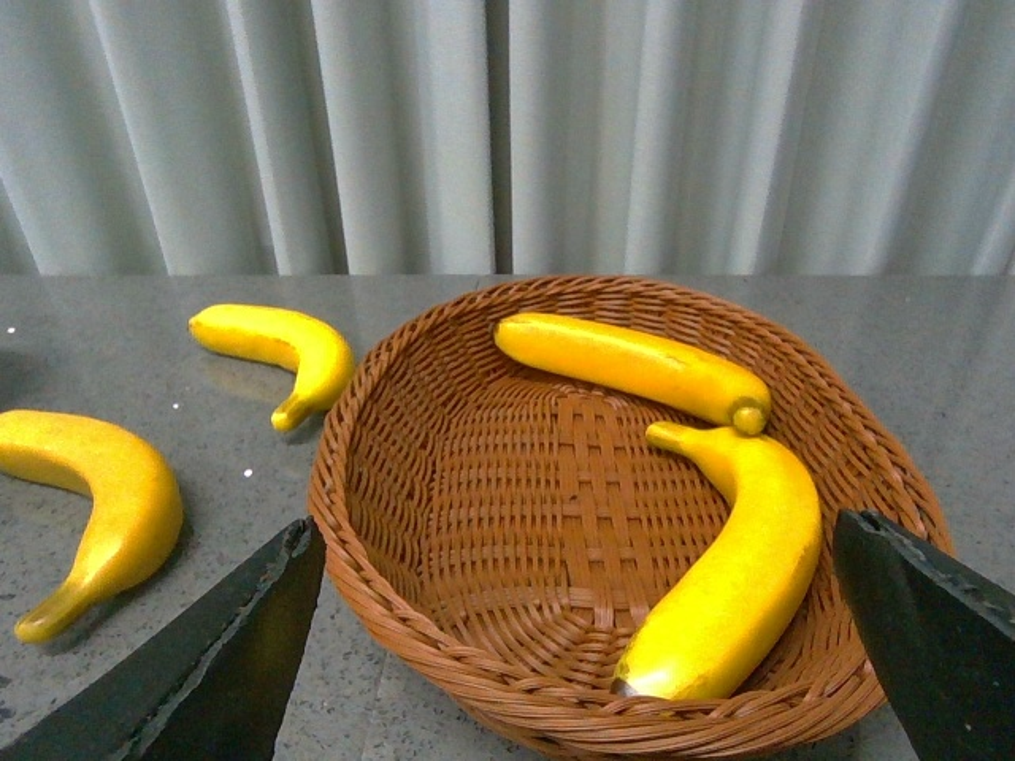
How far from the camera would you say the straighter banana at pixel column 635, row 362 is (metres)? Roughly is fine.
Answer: 0.38 m
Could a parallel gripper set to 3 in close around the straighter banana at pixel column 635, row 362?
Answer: yes
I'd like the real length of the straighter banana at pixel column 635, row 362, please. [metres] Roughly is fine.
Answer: 0.17 m
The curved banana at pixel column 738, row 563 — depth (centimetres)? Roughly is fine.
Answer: 24 cm
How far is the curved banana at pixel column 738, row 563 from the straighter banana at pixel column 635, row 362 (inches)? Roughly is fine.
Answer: 7 in
